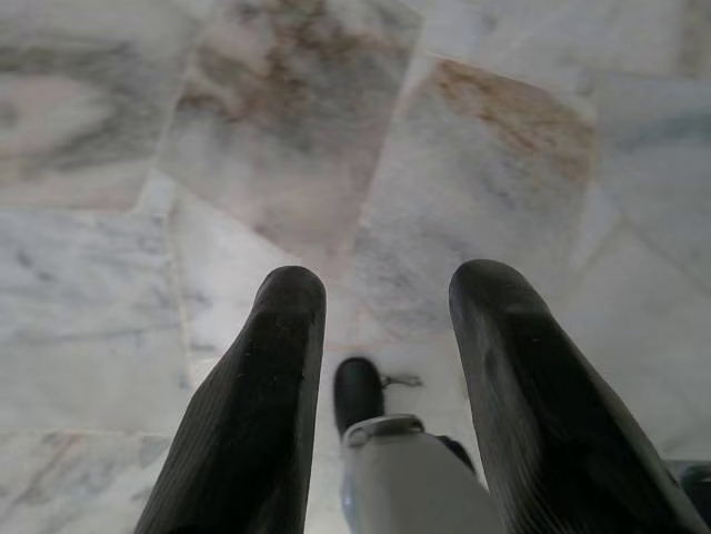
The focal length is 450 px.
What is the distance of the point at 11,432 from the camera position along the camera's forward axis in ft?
2.059

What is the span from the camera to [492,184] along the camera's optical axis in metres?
0.674

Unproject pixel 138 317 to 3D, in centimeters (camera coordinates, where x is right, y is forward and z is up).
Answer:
(-31.5, 63.8, -7.1)

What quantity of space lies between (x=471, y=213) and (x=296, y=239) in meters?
0.261

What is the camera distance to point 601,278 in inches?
26.60

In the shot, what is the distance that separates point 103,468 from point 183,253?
32.0 cm

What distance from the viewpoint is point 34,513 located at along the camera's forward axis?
24.47 inches

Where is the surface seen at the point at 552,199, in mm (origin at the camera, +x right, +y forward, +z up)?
(290, 678, 102)

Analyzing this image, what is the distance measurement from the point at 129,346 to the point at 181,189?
235mm

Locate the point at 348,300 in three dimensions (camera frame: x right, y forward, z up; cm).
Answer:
(-1.7, 65.2, -4.8)

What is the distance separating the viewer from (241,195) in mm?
653

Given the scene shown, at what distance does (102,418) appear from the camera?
24.83 inches

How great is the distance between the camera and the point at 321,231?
0.656 m

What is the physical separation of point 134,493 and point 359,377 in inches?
13.86

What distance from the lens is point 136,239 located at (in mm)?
644

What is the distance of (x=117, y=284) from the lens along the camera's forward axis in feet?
2.099

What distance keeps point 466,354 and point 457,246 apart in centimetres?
57.0

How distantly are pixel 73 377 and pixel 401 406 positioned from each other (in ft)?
1.525
